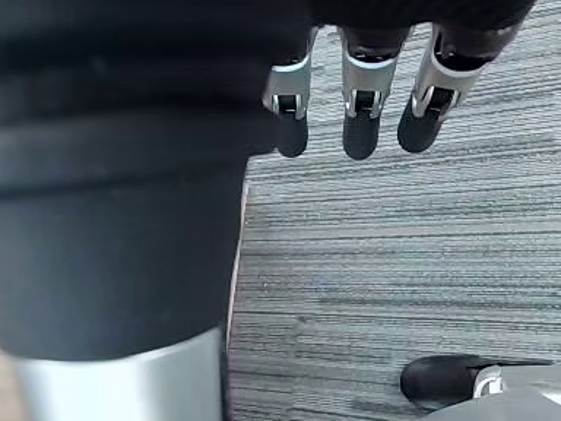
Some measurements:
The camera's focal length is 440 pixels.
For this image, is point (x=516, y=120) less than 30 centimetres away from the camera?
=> no
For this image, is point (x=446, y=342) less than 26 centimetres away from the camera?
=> no
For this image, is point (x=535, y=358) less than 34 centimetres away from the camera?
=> no
